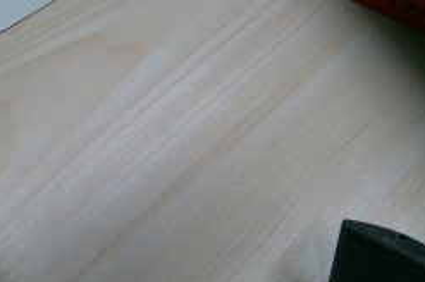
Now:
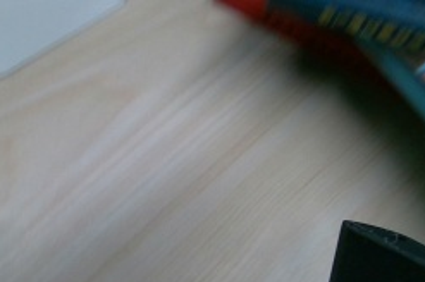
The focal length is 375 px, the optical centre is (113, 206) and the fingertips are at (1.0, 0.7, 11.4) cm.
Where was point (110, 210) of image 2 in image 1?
[124, 175]
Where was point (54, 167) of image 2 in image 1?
[58, 129]
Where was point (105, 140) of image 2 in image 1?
[116, 97]
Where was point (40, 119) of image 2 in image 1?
[42, 77]
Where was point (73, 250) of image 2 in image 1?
[81, 219]
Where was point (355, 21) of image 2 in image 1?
out of view
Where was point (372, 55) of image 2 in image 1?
out of view
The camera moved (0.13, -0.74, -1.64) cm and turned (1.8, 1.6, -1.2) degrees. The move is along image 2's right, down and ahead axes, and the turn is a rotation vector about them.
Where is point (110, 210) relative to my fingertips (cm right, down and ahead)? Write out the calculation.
Match in image 1: (124, 175)
Lens distortion: small
Without the rotation = (124, 175) rotated by (-1.8, -1.6, 1.2) degrees = (114, 187)
Disparity in y = 187 - 210 = -23 px
Pixels from centre = 187 - 206 = -19 px
Depth = (focal length × move down - pixels from centre × move ahead) / disparity = (375 × (-0.74) - (-19) × (-1.64)) / (-23) = (-277.5 - 31.16) / (-23) = -308.66 / (-23) = 13.4 cm
Right of the camera = (x - centre x) × depth / focal length = (110 - 113) × 13.4 / 375 = -0.1 cm
Down from the camera = (y - centre y) × depth / focal length = (210 - 206) × 13.4 / 375 = 0.1 cm
Offset = (right, down, depth) - fingertips = (-0.1, 0.1, 13.4) - (1.0, 0.7, 11.4) = (-1.1, -0.6, 2.0) cm
Would closing now pinch that exact spot? no
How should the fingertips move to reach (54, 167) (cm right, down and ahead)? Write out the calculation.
Match in image 1: (58, 129)
Lens distortion: small
Without the rotation = (58, 129) rotated by (-1.8, -1.6, 1.2) degrees = (49, 140)
Disparity in y = 140 - 167 = -27 px
Pixels from centre = 140 - 206 = -66 px
Depth = (focal length × move down - pixels from centre × move ahead) / disparity = (375 × (-0.74) - (-66) × (-1.64)) / (-27) = (-277.5 - 108.24) / (-27) = -385.74 / (-27) = 14.3 cm
Right of the camera = (x - centre x) × depth / focal length = (54 - 113) × 14.3 / 375 = -2.2 cm
Down from the camera = (y - centre y) × depth / focal length = (167 - 206) × 14.3 / 375 = -1.5 cm
Offset = (right, down, depth) - fingertips = (-2.2, -1.5, 14.3) - (1.0, 0.7, 11.4) = (-3.2, -2.2, 2.9) cm
Would closing now pinch that exact spot? no
